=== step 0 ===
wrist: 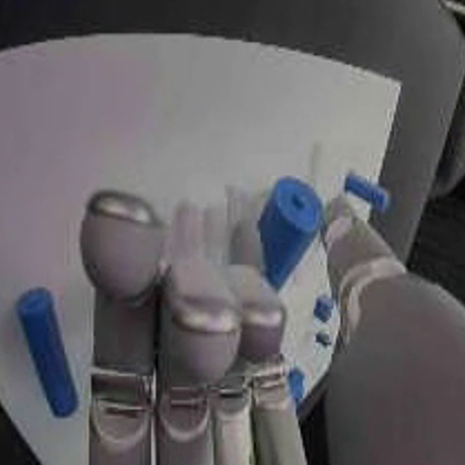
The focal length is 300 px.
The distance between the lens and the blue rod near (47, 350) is 105 mm.
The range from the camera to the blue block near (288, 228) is 159 mm.
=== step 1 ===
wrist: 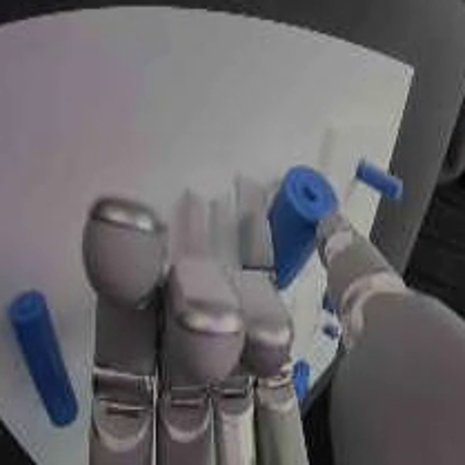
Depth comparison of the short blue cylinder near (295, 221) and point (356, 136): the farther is point (356, 136).
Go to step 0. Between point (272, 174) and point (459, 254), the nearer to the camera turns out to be point (272, 174).
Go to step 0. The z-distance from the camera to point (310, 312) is 309 mm.
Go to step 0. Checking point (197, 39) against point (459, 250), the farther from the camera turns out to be point (459, 250).
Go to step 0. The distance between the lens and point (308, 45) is 175 mm.
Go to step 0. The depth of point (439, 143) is 521 mm.
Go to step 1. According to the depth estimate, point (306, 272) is 246 mm from the camera.
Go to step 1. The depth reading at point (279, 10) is 136 mm.
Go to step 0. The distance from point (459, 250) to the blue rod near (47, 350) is 2370 mm.
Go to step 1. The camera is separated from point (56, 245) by 105 mm.
